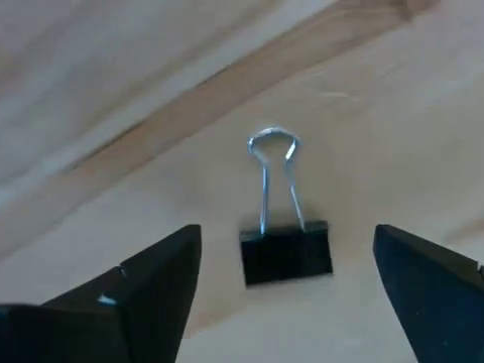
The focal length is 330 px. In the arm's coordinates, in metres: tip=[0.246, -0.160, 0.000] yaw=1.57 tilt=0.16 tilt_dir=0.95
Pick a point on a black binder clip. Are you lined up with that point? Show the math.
Black binder clip: at (284, 250)
Where the gripper would land: (284, 210)
Error right in the picture ≈ 0.000 m
Error up in the picture ≈ -0.019 m
Picture right, in the arm's axes = (cos(yaw), sin(yaw)) = (cos(1.57), sin(1.57)) = (0.001, 1.000)
Picture up, in the arm's axes = (-sin(yaw), cos(yaw)) = (-1.000, 0.001)
Move = error right × picture right + error up × picture up = 0.000 × (0.001, 1.000) + (-0.019) × (-1.000, 0.001) = (0.019, 0.000) m
Goal = tip + move = (0.246, -0.160) + (0.019, 0.000) = (0.265, -0.160) m
Distance to move = √(0.019² + 0.000²) = 0.019 m
Lined up (within 0.02 m)? 0.019 < 0.02, so yes
